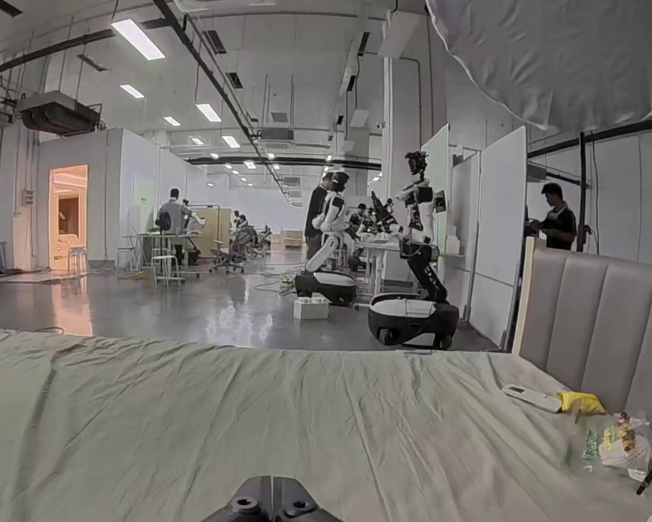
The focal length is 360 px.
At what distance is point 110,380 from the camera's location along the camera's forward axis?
2.144 feet

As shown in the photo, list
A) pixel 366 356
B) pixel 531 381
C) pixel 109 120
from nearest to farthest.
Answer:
pixel 531 381 → pixel 366 356 → pixel 109 120

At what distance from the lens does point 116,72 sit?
6.07 metres

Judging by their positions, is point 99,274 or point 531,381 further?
point 99,274

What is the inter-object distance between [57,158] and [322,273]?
6.40 meters

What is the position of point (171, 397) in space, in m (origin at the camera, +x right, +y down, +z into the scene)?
(-0.301, 0.264, 0.620)

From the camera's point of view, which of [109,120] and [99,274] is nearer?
[99,274]

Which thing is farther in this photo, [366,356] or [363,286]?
[363,286]

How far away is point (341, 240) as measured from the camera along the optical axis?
4204mm

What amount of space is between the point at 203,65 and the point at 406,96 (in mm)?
3422

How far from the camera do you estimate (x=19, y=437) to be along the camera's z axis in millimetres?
381

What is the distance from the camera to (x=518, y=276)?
2.48 metres

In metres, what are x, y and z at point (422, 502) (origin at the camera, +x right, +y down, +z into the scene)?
(0.140, 0.308, 0.391)

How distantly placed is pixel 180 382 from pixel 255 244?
633.8cm

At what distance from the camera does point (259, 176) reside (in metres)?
7.38

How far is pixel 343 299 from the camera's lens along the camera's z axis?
4079 mm

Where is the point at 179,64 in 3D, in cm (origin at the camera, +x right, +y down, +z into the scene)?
(-272.8, -409.7, 621.6)

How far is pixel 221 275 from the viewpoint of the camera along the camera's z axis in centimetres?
616.9

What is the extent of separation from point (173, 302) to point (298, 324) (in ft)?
5.71

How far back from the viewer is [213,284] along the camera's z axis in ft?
17.09

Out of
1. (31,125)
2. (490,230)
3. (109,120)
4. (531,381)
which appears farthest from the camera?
(109,120)

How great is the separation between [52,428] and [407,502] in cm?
58.0

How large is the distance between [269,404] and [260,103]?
8.33 meters
